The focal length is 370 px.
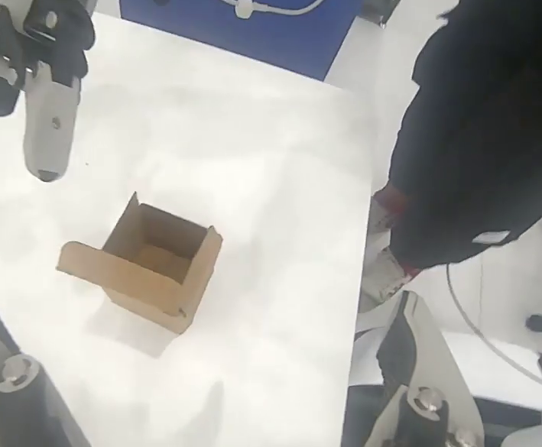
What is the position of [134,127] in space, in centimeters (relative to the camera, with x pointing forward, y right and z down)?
(44.0, -16.4, -11.5)

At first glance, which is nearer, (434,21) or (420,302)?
(420,302)

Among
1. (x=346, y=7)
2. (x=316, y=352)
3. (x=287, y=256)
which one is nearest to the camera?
(x=316, y=352)

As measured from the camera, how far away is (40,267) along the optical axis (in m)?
0.34

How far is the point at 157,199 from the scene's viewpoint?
1.345 feet

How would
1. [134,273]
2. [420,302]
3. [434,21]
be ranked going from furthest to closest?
[434,21]
[134,273]
[420,302]

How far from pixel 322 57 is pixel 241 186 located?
37.0 cm

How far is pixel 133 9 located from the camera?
69.2cm

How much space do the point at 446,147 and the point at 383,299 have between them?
0.62m

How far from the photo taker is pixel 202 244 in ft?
0.92

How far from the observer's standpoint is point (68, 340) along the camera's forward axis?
0.32 metres

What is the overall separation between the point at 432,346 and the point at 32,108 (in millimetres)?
196

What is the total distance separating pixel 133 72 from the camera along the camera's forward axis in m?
0.47

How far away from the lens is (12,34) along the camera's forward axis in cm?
17.0

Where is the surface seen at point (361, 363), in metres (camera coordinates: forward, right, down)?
(0.745, 0.187, 0.286)

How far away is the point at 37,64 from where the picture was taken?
0.17 meters

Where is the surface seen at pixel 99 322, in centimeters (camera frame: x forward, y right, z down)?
(33.6, -16.9, 9.7)

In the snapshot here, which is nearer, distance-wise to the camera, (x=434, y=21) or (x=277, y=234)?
(x=277, y=234)

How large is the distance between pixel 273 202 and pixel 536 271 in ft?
4.57

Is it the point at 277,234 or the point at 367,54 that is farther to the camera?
the point at 367,54

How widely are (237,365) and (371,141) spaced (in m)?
0.35

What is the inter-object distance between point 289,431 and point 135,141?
363 millimetres

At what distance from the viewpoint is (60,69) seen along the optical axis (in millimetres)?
175
